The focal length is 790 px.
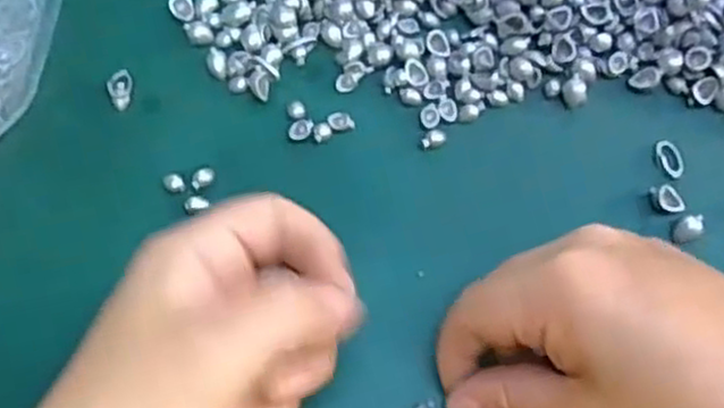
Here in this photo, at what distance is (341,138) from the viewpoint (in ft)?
1.081

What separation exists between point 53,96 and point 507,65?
19.7 centimetres

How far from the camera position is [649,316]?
0.746ft

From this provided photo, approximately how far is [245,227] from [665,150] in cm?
18.6

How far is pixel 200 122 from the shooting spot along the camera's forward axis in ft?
1.102

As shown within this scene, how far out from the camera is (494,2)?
1.146 ft

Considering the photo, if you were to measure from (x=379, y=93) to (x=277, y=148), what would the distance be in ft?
0.164

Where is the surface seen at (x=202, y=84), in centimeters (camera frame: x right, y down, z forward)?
(-7.0, -5.2, 34.1)

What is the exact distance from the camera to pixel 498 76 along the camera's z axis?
33.7 centimetres

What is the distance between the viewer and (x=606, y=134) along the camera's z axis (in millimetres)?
332

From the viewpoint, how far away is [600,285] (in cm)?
23.3

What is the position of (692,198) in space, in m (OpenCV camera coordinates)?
(0.135, -0.002, 0.322)

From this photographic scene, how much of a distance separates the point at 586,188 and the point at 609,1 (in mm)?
84

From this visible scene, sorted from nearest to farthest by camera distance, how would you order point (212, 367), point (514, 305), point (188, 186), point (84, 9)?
1. point (212, 367)
2. point (514, 305)
3. point (188, 186)
4. point (84, 9)

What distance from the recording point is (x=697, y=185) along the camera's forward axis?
0.324 m

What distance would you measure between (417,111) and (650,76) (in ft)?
0.333

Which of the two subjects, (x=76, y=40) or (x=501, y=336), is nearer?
(x=501, y=336)

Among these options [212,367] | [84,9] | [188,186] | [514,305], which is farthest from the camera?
[84,9]

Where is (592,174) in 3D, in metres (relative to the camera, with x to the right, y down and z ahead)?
(0.096, -0.012, 0.326)

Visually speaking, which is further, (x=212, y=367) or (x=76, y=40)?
(x=76, y=40)

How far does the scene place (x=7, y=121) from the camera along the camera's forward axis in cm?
33.2

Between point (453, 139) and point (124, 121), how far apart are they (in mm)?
141
